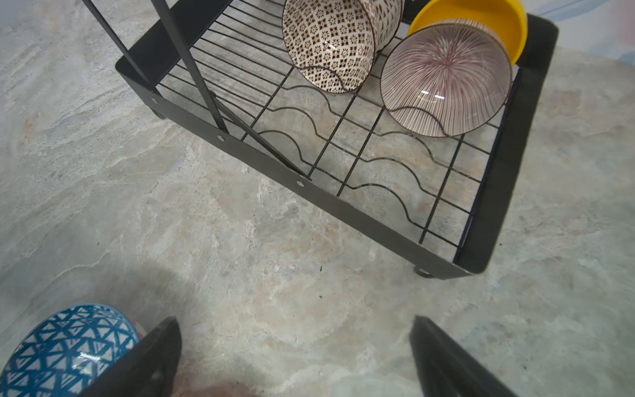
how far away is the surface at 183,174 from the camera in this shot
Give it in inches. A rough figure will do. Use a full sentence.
The surface at 183,174 lies at roughly 11 inches from the camera.
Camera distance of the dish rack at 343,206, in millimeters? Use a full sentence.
Seen from the camera, the dish rack at 343,206 lies at a depth of 212 millimeters.
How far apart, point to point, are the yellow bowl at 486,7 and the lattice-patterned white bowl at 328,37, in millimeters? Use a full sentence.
The 3D distance between the yellow bowl at 486,7 and the lattice-patterned white bowl at 328,37 comes to 165 millimeters.
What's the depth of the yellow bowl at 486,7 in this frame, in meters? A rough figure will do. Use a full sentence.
Relative to the camera, the yellow bowl at 486,7 sits at a depth of 0.26 meters.
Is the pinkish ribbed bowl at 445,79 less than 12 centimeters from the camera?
nope
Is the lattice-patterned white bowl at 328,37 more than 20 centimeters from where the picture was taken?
yep
